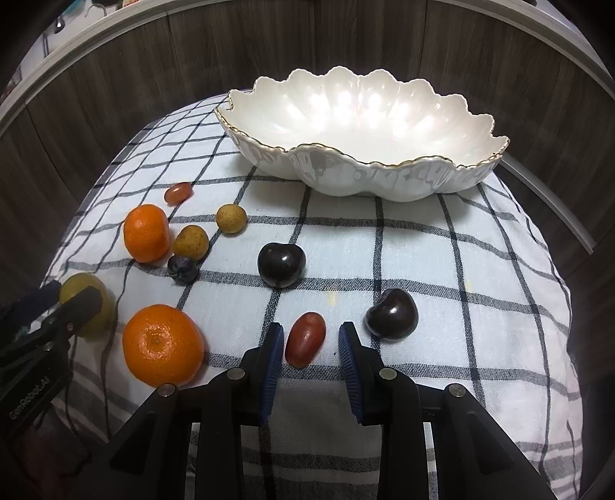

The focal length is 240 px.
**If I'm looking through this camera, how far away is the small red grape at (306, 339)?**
Roughly 0.113 m

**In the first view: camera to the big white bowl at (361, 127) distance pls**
Roughly 0.256 m

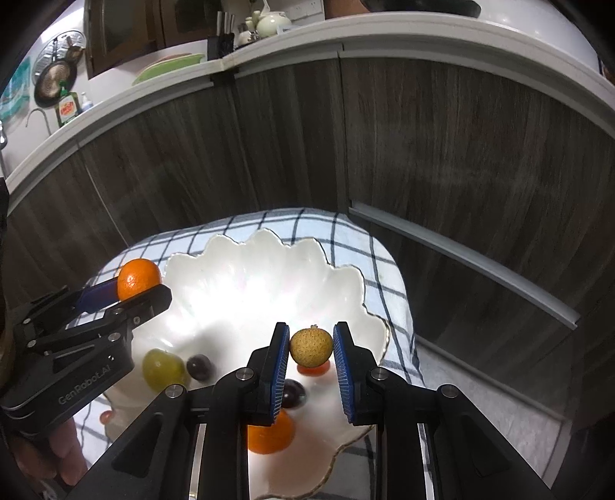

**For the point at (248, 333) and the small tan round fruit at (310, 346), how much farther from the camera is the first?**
Roughly 0.140 m

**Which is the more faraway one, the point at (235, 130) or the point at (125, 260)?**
The point at (235, 130)

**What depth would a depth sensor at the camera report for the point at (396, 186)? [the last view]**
Roughly 0.404 m

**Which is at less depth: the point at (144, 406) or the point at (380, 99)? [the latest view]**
The point at (144, 406)

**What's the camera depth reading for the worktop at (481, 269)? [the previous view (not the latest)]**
Roughly 0.142 m

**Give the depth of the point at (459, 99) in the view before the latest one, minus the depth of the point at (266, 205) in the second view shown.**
-0.572 m

